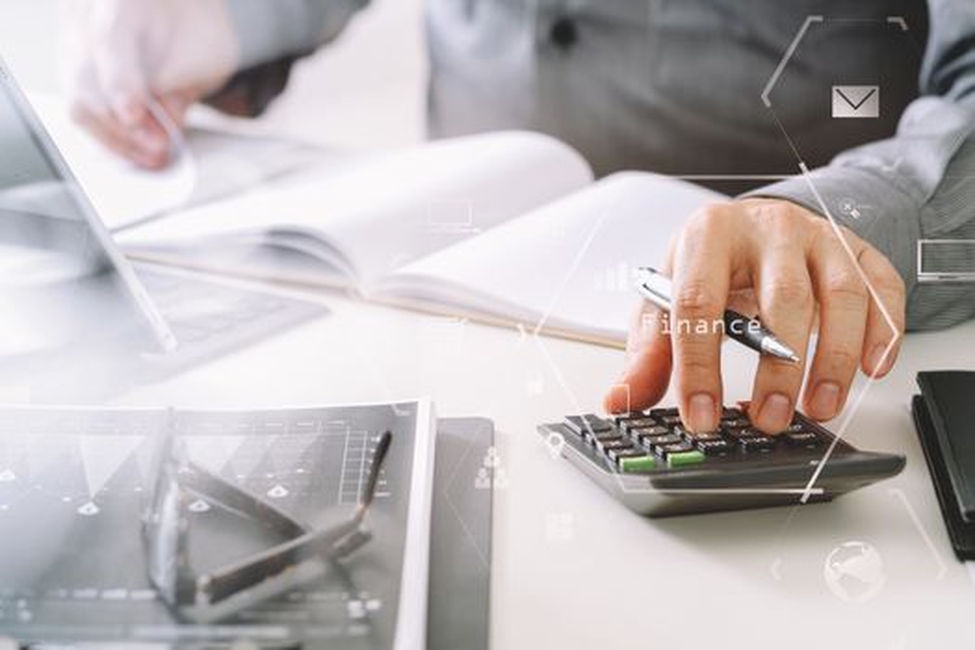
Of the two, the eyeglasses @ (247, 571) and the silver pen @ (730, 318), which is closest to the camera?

The eyeglasses

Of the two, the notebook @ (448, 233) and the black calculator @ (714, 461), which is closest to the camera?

The black calculator

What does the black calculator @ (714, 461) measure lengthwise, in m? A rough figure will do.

0.15 m

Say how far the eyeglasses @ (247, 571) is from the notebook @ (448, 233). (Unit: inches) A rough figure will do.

16 in

